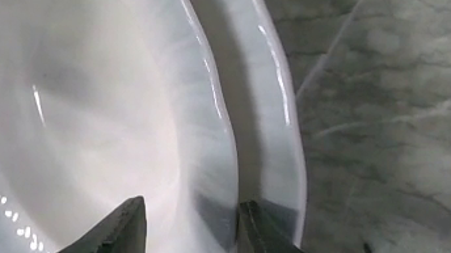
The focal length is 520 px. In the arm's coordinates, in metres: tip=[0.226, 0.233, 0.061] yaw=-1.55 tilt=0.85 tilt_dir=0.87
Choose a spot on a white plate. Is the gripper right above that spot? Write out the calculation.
White plate: at (76, 79)
Where the gripper would land: (202, 205)
Gap right in the picture ≈ -0.095 m
Gap up in the picture ≈ 0.020 m
Picture right, in the arm's axes = (cos(yaw), sin(yaw)) = (cos(-1.55), sin(-1.55)) = (0.021, -1.000)
Picture up, in the arm's axes = (-sin(yaw), cos(yaw)) = (1.000, 0.021)
Move = gap right × picture right + gap up × picture up = -0.095 × (0.021, -1.000) + 0.020 × (1.000, 0.021) = (0.018, 0.095) m
Goal = tip + move = (0.226, 0.233) + (0.018, 0.095) = (0.244, 0.328) m
Distance to move = √(0.018² + 0.095²) = 0.097 m
Lined up (within 0.02 m)? 0.097 ≥ 0.02, so no
